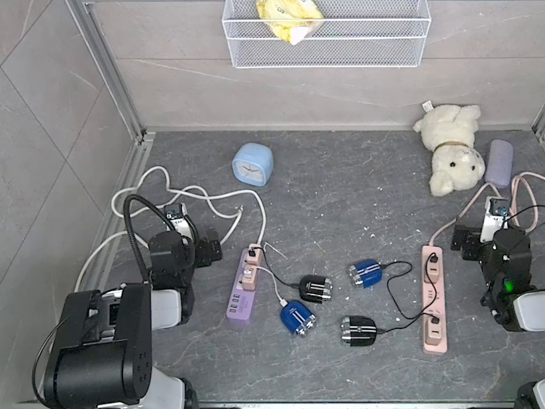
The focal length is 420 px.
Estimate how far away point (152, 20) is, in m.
1.008
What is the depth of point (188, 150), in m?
1.192
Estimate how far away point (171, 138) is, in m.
1.222
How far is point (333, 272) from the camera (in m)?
0.951
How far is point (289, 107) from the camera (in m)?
1.217
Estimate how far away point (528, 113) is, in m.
1.240
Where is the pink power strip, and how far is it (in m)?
(432, 267), 0.876 m
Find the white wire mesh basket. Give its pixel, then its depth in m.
(355, 30), 0.908 m
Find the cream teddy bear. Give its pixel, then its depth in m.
(449, 129), 1.110 m
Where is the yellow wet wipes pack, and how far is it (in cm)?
(288, 11), 88.1 cm
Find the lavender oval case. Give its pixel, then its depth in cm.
(500, 154), 114.0 cm
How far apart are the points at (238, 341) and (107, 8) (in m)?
0.805
